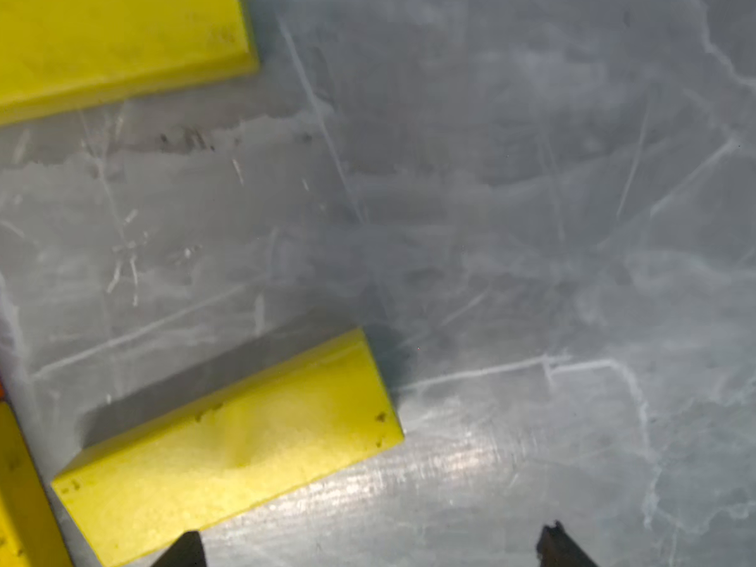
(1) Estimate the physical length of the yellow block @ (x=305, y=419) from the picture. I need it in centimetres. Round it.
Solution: 9
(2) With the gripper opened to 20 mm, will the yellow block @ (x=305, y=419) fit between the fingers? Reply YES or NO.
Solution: NO.
